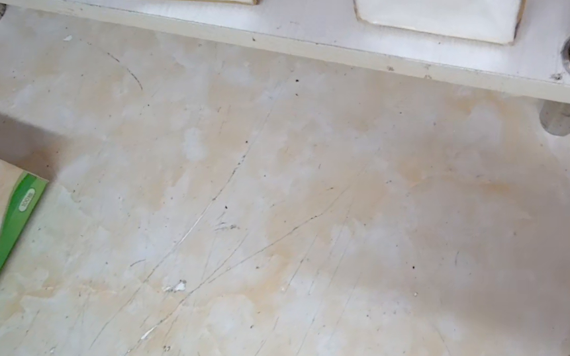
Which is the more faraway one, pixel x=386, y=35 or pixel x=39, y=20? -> pixel x=39, y=20
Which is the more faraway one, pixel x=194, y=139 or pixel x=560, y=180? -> pixel x=194, y=139
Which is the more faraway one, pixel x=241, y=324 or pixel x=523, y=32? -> pixel x=241, y=324
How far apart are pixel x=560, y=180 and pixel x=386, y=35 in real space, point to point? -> 13.7 centimeters
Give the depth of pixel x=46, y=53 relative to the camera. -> 40.7 centimeters
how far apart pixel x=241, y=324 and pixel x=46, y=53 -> 27.0 centimeters
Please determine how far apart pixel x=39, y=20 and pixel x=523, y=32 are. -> 38.6 centimeters
